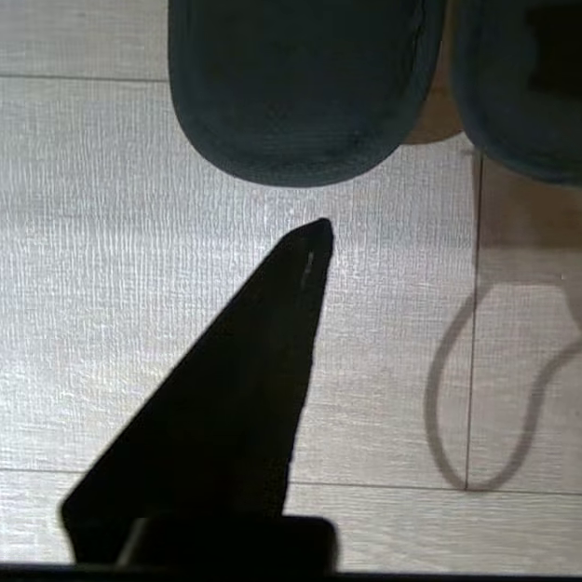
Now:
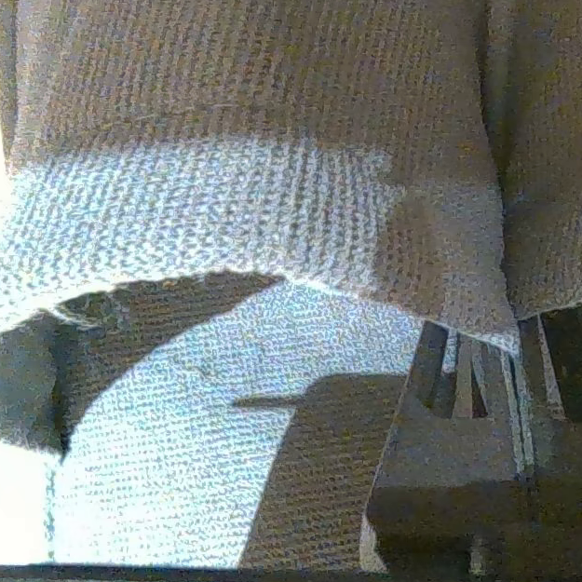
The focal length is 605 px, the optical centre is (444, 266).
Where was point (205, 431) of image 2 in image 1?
out of view
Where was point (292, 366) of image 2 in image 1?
out of view
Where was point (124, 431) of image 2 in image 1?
out of view
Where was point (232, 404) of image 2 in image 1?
out of view
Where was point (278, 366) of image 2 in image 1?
out of view
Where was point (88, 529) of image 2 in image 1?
out of view
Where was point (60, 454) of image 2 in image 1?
out of view
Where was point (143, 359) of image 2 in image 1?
out of view
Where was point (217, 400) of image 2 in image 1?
out of view
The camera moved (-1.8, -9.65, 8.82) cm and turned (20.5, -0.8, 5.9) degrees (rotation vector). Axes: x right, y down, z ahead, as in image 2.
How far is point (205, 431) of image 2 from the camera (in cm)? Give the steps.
Same point in image 1: out of view, so can't triangulate
Estimated depth ≈ 14.4 cm
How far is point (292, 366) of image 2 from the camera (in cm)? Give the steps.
Same point in image 1: out of view, so can't triangulate
Estimated depth ≈ 14.4 cm
